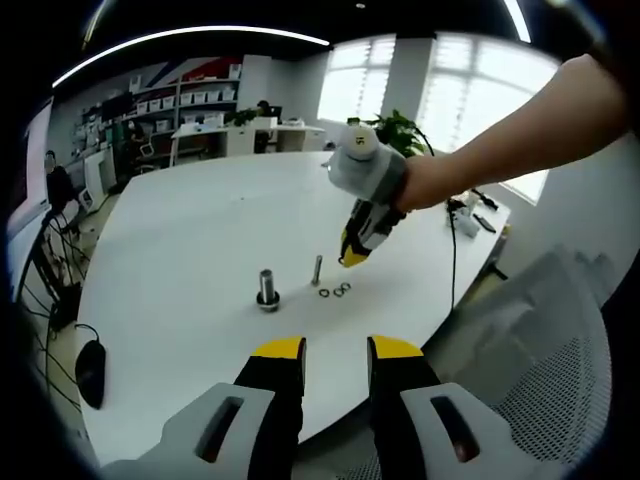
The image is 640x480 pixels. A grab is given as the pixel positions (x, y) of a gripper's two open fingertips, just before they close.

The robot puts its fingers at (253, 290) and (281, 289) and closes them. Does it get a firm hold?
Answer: Yes

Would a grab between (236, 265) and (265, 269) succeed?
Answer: No

